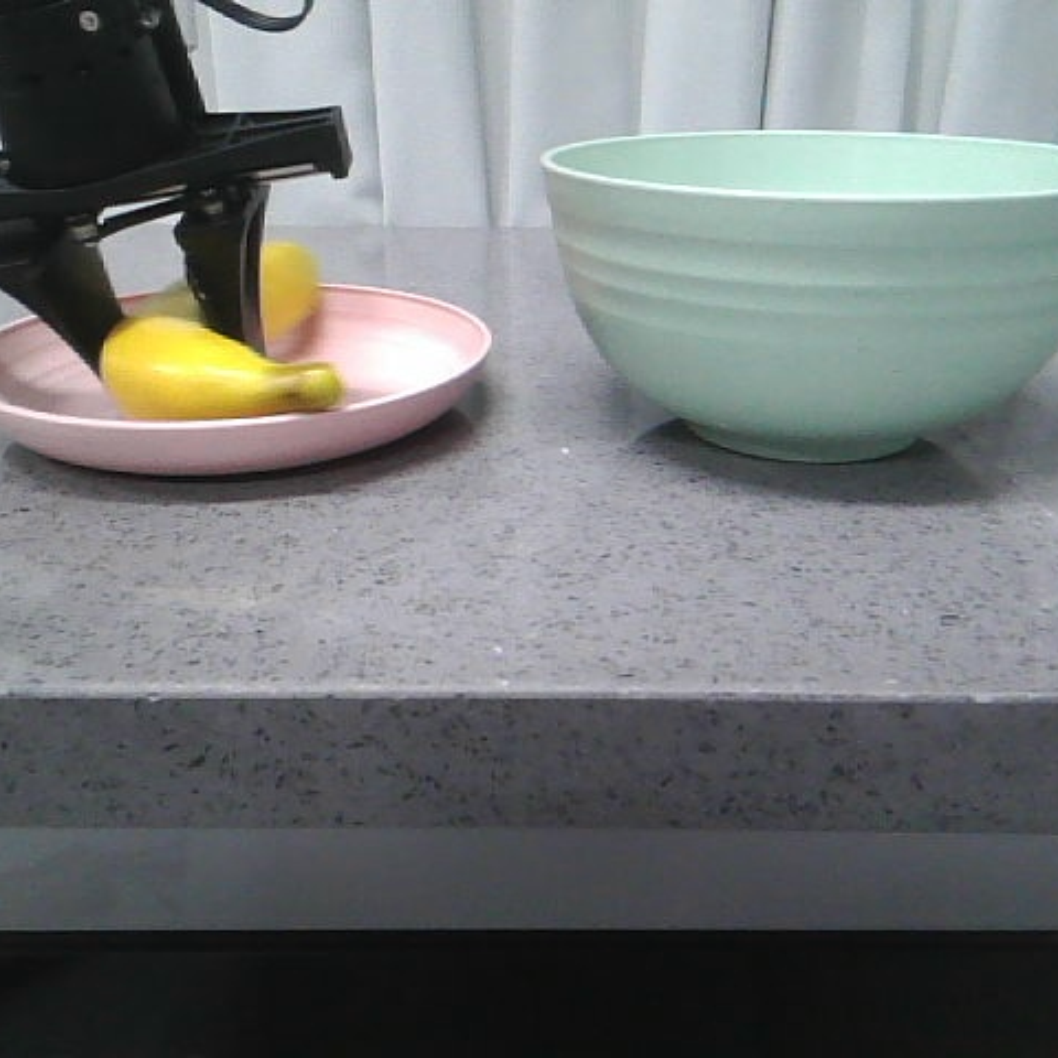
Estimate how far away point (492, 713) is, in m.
0.252
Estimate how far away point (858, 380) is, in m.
0.319
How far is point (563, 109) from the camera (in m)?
0.802
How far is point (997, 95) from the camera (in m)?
0.787
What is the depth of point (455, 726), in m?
0.254
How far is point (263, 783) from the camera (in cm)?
26.0
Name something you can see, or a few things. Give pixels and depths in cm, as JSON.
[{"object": "green bowl", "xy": [776, 296], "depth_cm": 30.7}]
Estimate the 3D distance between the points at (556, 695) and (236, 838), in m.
0.103
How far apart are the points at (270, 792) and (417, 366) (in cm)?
24.9
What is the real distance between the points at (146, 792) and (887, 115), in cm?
76.3
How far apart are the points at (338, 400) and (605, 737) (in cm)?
14.5
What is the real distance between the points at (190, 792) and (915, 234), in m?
0.237
